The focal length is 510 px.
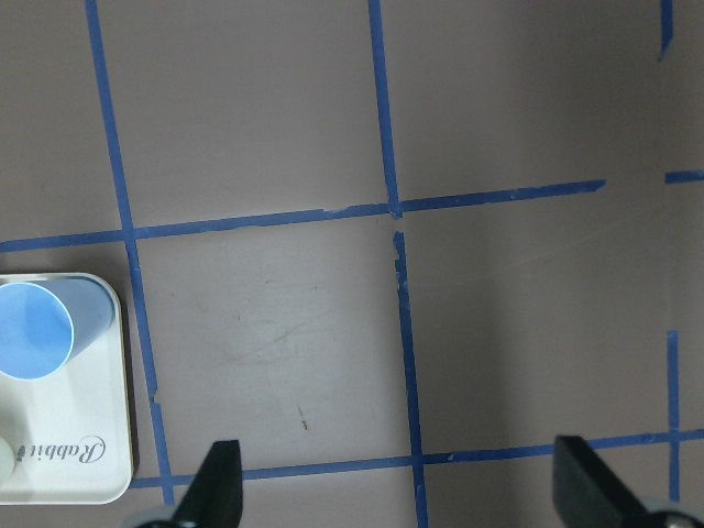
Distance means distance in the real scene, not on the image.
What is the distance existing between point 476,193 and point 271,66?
20.8 centimetres

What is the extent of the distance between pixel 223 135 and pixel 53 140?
151mm

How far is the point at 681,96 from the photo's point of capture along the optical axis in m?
0.435

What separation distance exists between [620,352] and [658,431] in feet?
0.282

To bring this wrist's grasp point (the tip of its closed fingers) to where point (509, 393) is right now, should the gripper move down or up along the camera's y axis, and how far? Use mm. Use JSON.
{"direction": "down", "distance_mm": 60}

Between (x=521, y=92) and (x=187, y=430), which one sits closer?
(x=521, y=92)

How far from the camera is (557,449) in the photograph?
14.3 centimetres

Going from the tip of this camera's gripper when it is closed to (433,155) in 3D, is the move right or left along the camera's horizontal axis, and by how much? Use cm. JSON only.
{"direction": "right", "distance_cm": 5.6}

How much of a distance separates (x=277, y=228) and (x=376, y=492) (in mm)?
266

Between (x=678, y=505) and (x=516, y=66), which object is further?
(x=678, y=505)

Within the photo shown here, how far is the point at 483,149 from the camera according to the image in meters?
0.443

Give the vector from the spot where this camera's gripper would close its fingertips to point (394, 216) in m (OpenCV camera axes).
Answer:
(0.022, -0.102, 0.291)

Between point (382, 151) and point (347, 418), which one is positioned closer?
point (382, 151)

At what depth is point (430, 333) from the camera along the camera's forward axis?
18.30 inches

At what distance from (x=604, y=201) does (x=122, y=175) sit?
16.71 inches

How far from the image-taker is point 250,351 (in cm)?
46.9

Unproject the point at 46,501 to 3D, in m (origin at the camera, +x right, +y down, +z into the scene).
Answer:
(-0.294, 0.224, 0.484)

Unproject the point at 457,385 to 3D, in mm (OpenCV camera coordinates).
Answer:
(94, 110, 471)

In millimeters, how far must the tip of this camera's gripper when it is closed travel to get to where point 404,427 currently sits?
332

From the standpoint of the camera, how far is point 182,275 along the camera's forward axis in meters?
0.461

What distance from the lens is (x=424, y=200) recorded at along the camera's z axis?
44.9cm

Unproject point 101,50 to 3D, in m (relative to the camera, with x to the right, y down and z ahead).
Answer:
(-0.217, -0.185, 0.436)

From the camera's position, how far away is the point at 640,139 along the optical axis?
1.444ft

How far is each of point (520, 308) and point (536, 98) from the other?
0.184 m

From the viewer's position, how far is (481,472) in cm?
48.1
